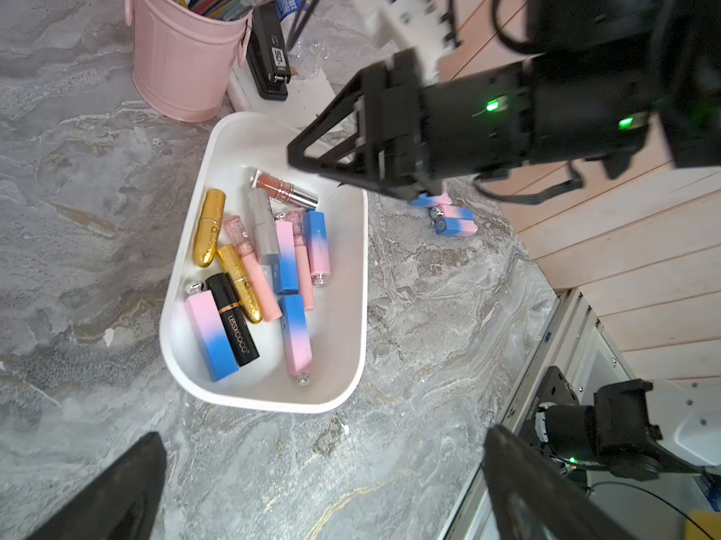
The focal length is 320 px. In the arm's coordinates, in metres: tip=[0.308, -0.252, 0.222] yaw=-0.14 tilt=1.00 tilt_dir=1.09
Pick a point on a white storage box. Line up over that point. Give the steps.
White storage box: pixel (248, 141)
Spot straight below the gripper: (205, 429)
Error right in the image ≈ -0.004 m
Error up in the image ≈ 0.242 m
Image right, in the arm's axes = (cos(yaw), sin(yaw)) = (cos(-0.14), sin(-0.14)) = (0.990, -0.140)
Image up, in the arm's axes = (-sin(yaw), cos(yaw)) = (0.140, 0.990)
Move = error right × image right + error up × image up = -0.004 × (0.990, -0.140) + 0.242 × (0.140, 0.990) = (0.030, 0.240) m
Target = tip + move = (0.308, -0.252) + (0.030, 0.240) = (0.338, -0.012) m
Distance to move = √(0.030² + 0.240²) = 0.242 m
Already lined up (within 0.02 m)? 0.242 ≥ 0.02, so no
